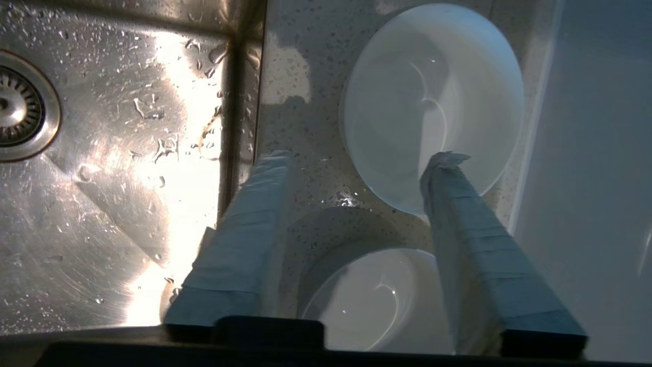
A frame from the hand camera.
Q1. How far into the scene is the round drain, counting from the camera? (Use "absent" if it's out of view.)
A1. 0.335 m

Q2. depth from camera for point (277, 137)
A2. 0.201 m

